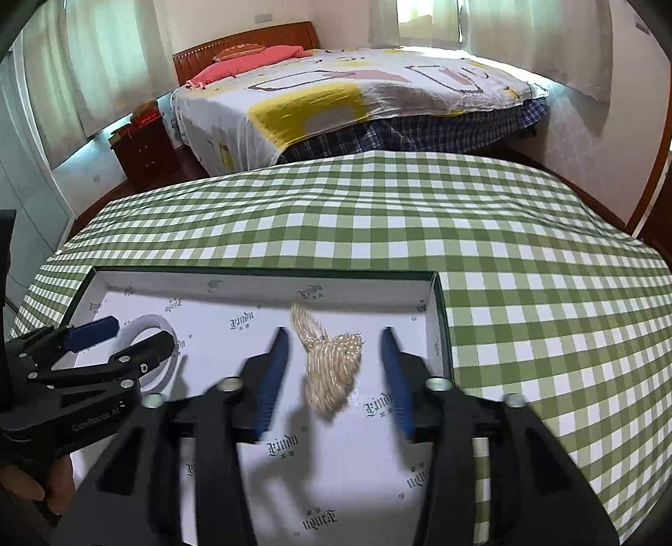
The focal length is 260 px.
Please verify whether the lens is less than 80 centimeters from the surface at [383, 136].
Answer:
Yes
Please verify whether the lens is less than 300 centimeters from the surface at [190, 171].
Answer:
Yes
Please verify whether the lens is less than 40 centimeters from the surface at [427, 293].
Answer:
Yes
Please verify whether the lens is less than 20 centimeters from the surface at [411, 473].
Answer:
Yes
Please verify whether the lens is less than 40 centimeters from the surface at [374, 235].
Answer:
Yes
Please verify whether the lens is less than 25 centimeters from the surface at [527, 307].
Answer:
Yes
